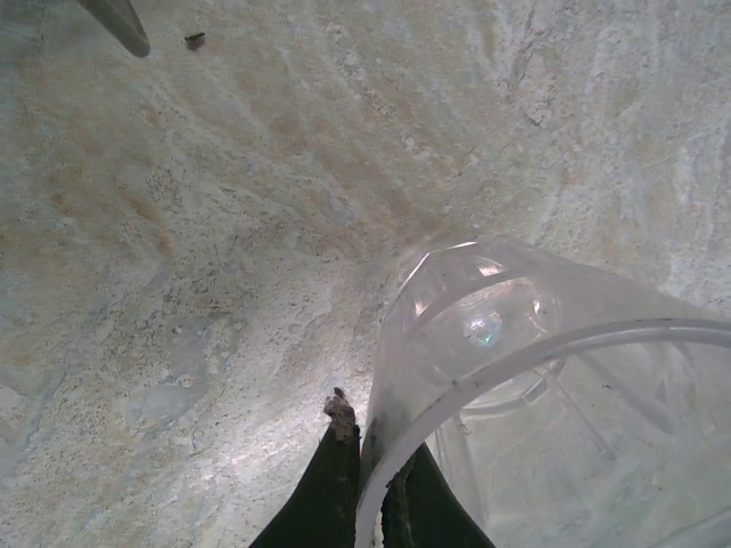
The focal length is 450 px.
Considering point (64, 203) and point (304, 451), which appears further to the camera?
point (304, 451)

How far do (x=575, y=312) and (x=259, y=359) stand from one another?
0.113m

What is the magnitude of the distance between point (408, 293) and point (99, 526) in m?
0.137

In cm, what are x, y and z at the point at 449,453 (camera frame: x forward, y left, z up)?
(16.6, -3.2, -6.6)

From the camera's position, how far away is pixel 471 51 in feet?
0.509

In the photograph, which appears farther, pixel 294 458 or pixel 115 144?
pixel 294 458

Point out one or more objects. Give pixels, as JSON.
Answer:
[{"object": "clear tumbler", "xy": [537, 343]}]

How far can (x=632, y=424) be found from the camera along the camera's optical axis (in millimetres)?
177

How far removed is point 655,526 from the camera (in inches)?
7.58

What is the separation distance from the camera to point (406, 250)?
6.32 inches

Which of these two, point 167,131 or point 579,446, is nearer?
point 167,131

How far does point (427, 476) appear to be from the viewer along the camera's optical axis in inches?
2.52

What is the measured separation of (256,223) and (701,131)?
0.174 m

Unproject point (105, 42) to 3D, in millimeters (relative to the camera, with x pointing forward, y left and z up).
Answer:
(137, 80, 72)

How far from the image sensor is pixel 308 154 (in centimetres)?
15.1

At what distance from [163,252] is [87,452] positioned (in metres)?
0.075

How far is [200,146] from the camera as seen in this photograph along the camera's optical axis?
0.145 metres

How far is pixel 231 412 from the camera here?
0.159 meters
